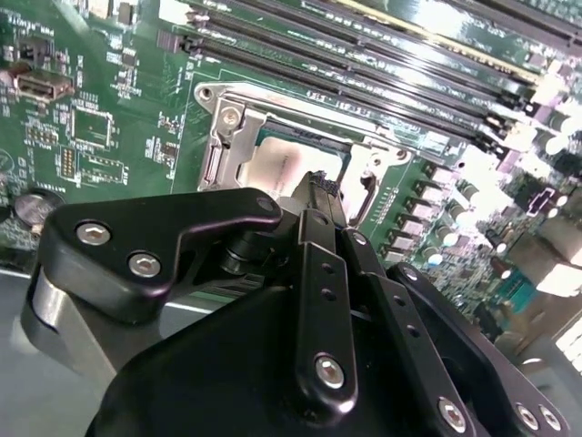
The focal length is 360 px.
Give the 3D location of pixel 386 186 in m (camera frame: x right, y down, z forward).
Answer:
(0.049, -0.015, 0.181)

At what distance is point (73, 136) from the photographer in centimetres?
16.0

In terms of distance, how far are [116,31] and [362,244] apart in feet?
0.41

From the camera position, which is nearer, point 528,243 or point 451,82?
point 451,82

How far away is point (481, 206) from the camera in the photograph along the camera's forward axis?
0.624 feet

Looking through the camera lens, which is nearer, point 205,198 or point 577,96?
point 205,198

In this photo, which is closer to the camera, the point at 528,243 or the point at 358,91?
the point at 358,91

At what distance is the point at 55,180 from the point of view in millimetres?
171

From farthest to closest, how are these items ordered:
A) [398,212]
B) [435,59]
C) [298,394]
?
[398,212]
[435,59]
[298,394]

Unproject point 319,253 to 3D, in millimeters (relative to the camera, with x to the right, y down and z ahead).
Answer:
(8, 11, 101)

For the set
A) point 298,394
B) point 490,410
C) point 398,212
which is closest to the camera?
point 298,394

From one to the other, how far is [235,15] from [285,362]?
0.12 m

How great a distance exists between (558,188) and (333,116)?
0.414 feet

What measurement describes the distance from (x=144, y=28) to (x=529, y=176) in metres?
0.19

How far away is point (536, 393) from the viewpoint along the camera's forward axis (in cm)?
8.9

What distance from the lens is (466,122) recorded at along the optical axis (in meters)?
0.16

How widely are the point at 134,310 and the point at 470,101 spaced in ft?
0.51

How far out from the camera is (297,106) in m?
0.16

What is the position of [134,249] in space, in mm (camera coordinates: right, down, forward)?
(-33, 7, 75)

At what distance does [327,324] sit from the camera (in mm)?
76

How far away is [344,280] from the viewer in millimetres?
95

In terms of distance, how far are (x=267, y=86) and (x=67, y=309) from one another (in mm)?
113

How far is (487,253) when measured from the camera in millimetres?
208
